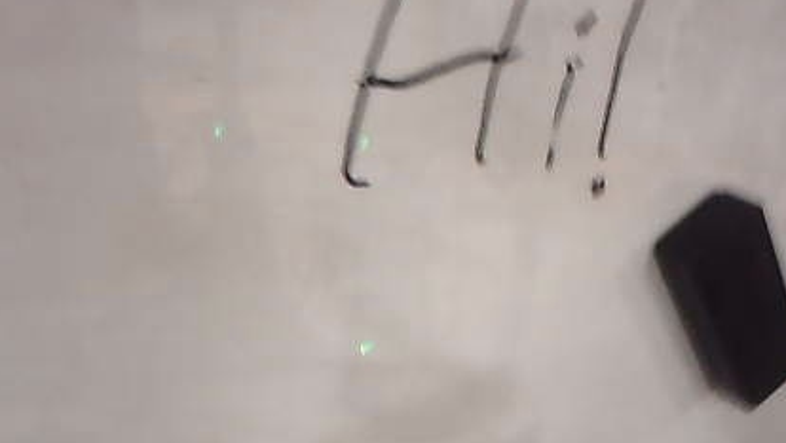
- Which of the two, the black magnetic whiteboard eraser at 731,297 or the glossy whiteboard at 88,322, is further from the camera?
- the black magnetic whiteboard eraser
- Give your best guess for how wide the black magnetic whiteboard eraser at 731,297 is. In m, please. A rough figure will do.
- 0.06 m
